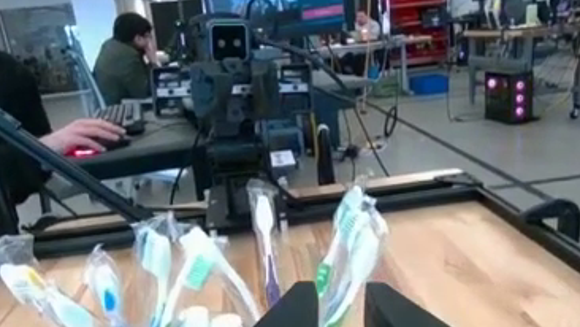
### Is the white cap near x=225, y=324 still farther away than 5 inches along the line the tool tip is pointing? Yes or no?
Yes

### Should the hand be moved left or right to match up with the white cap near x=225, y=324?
left

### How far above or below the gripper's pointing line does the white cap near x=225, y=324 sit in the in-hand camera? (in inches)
down 5.8

